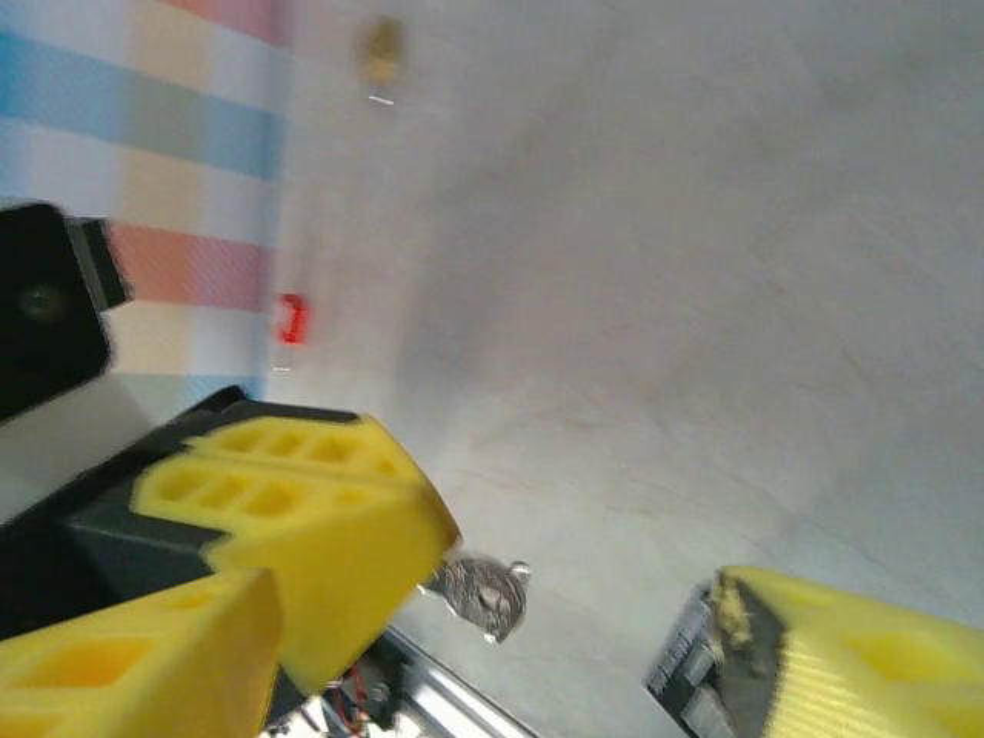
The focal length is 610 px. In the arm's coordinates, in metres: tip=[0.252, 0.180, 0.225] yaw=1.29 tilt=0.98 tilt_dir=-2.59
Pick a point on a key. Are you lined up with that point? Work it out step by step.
Key: pixel (480, 594)
Where the gripper would land, going straight down: (902, 503)
Gap right in the picture ≈ -0.028 m
Gap up in the picture ≈ -0.007 m
Picture right, in the arm's axes = (cos(yaw), sin(yaw)) = (cos(1.29), sin(1.29)) = (0.277, 0.961)
Picture up, in the arm's axes = (-sin(yaw), cos(yaw)) = (-0.961, 0.277)
Move = gap right * picture right + gap up * picture up = -0.028 * (0.277, 0.961) + (-0.007) * (-0.961, 0.277) = (-0.001, -0.029) m
Target = tip + move = (0.252, 0.180) + (-0.001, -0.029) = (0.251, 0.151) m
Distance to move = sqrt((-0.001)^2 + (-0.029)^2) = 0.029 m
Lined up (within 0.02 m)? 0.029 >= 0.02, so no
